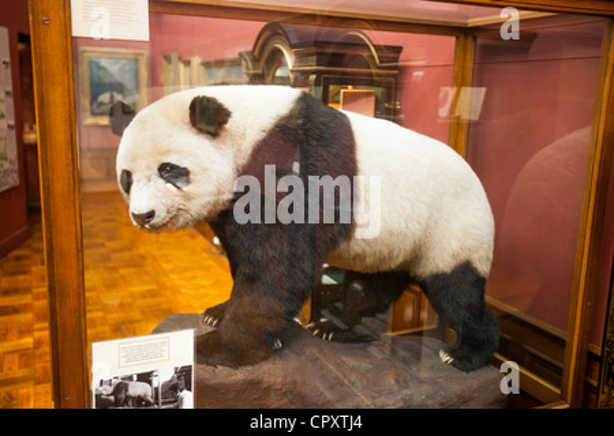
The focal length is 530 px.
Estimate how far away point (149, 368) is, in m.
1.135
